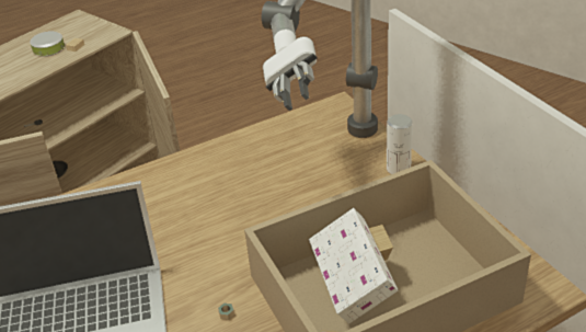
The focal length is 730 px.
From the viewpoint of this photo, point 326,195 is 1.6m away.
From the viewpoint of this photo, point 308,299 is 1.3m away.
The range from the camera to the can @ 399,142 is 1.5m.
